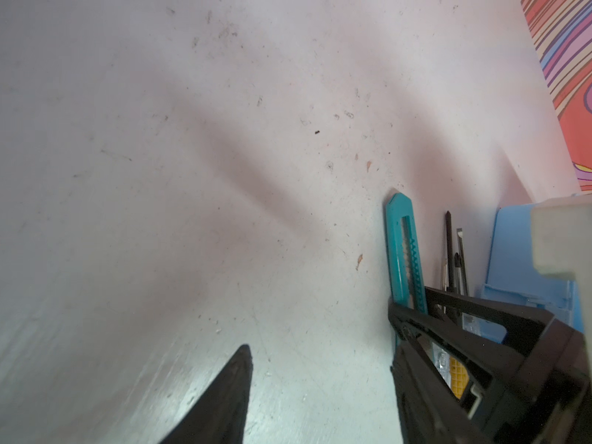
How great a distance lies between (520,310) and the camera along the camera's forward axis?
0.457 feet

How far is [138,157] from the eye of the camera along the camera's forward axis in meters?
0.109

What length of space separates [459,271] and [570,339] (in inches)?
4.44

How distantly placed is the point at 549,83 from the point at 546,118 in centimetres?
10.0

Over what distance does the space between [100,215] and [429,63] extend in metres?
0.264

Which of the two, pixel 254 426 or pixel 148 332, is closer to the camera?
pixel 148 332

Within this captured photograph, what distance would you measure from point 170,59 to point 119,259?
8.2 cm

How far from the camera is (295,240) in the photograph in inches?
5.67

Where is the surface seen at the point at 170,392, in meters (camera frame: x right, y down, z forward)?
(-0.053, 0.068, 0.114)

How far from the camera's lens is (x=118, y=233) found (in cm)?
10.6

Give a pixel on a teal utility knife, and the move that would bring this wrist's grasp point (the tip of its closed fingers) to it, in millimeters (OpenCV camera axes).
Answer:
[404, 246], offset (74, -32, 87)

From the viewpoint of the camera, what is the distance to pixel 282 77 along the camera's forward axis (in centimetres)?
14.1

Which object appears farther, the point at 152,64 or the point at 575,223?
the point at 152,64

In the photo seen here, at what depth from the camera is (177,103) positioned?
11.6 centimetres

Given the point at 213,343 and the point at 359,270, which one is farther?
the point at 359,270

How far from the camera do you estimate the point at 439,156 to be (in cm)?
22.0

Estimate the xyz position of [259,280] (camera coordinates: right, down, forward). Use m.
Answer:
(-0.018, 0.028, 0.133)

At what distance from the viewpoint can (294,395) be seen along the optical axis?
14.3 cm
